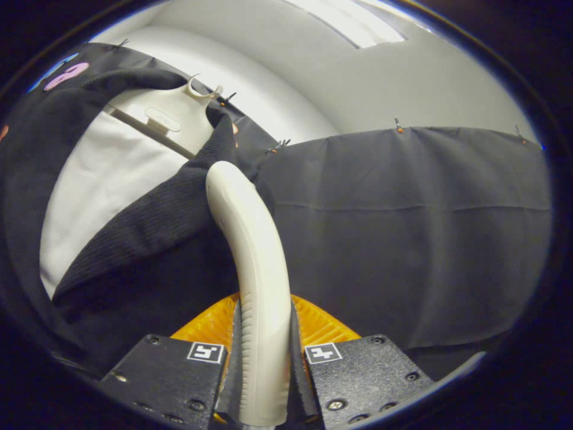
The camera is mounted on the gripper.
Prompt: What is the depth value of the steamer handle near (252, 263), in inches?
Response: 4.4 in.

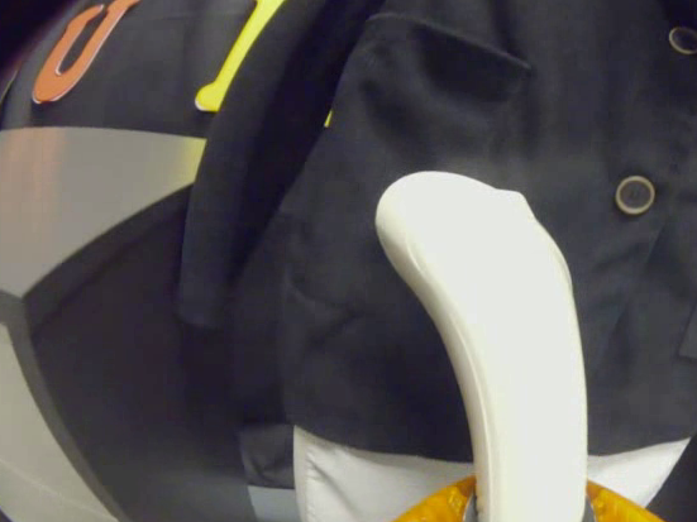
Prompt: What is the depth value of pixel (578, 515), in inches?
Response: 3.1 in.

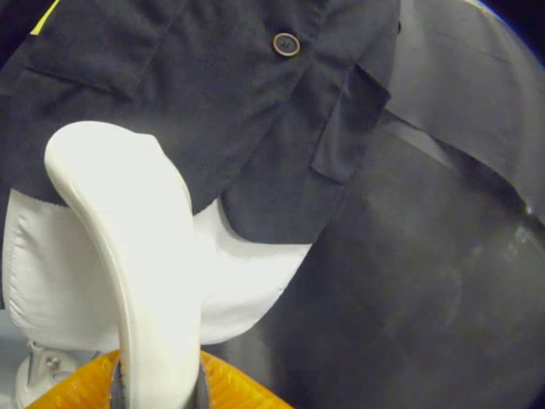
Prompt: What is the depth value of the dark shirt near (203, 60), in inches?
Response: 7.3 in.

